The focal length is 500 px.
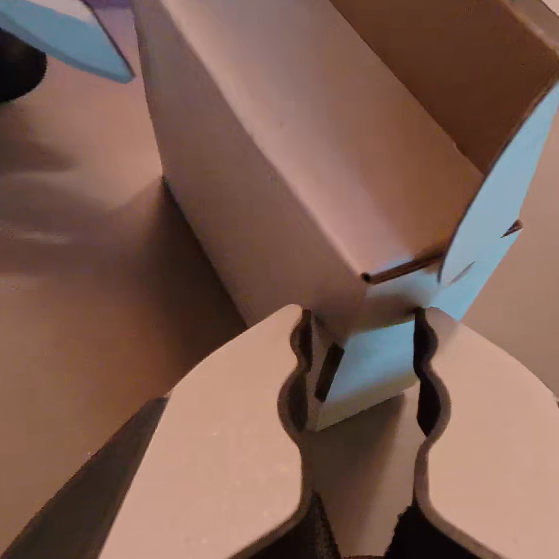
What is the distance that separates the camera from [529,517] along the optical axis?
63 mm

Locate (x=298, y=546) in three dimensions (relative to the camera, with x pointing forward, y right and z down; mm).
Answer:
(68, 3, 39)

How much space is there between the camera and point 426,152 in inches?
5.41

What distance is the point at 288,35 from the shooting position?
0.163 meters

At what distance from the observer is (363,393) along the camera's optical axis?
0.177 metres

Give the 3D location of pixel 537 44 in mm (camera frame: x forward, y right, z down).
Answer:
(98, 52, -46)

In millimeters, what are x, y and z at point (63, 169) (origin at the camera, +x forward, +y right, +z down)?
(264, -96, -48)

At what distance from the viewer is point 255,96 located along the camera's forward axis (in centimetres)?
14.8

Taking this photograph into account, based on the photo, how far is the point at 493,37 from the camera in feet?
0.360

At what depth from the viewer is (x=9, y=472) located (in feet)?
0.574

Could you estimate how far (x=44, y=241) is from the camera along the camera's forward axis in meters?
0.236

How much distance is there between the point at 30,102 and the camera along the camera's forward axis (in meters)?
0.289
